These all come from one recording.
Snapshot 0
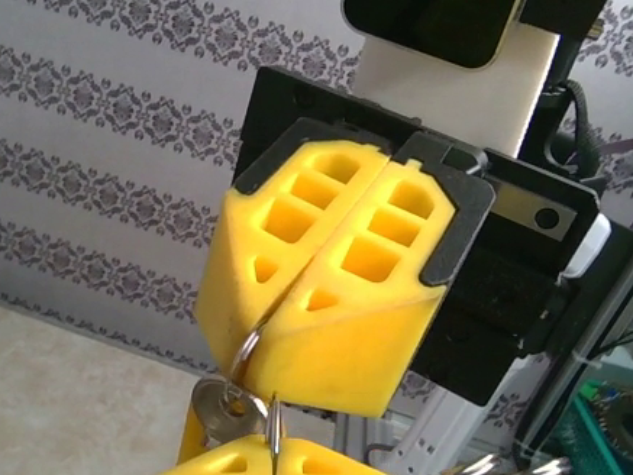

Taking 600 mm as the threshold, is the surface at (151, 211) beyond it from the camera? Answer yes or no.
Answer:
Yes.
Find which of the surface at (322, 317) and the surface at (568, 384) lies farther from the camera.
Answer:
The surface at (568, 384).
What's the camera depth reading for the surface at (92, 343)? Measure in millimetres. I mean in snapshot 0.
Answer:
Somewhere near 837 mm.
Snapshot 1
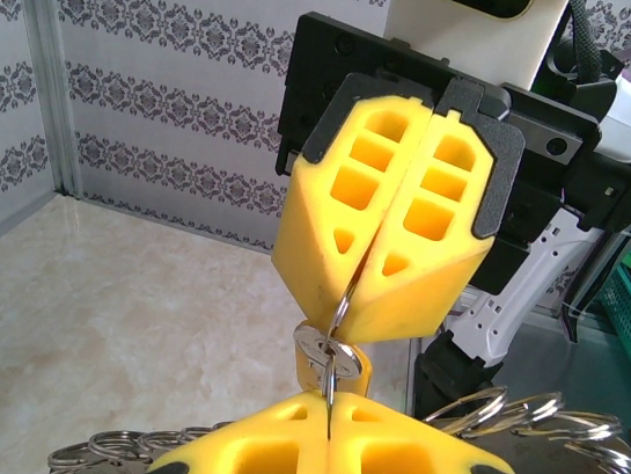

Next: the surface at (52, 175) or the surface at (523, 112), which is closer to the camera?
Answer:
The nearer one is the surface at (523, 112).
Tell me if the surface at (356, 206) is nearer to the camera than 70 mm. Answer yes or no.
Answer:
No.
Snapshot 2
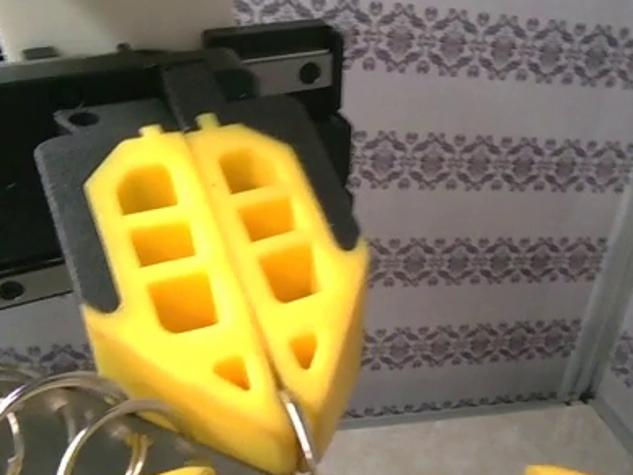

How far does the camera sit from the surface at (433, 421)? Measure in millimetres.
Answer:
About 836 mm from the camera.
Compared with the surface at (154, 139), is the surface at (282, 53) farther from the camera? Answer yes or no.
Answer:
Yes.
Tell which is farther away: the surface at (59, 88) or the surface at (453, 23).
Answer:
The surface at (453, 23), it's more distant.
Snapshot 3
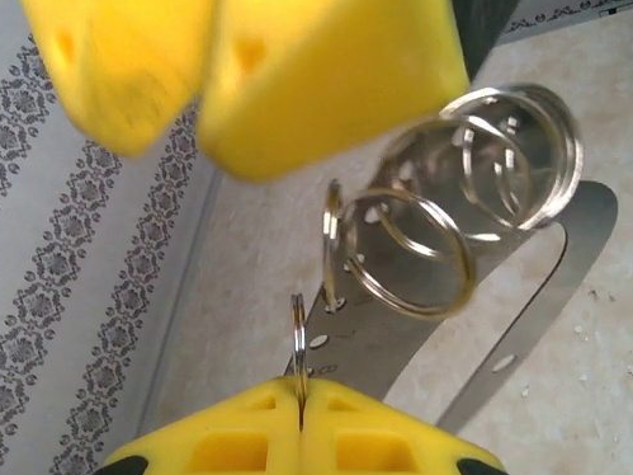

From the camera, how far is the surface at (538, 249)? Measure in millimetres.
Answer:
560 mm or so.
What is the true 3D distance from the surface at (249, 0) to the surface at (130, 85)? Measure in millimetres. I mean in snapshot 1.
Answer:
272 mm or so.
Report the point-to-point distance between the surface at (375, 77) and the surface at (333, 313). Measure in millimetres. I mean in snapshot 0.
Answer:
It's about 90 mm.
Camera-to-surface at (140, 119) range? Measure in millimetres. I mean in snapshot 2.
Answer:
I'd estimate 131 mm.
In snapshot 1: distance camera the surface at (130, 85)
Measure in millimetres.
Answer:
Roughly 816 mm.
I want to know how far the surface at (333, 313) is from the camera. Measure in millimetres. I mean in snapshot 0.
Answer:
Around 104 mm.
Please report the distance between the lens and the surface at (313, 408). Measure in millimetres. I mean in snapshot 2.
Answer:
Close to 101 mm.
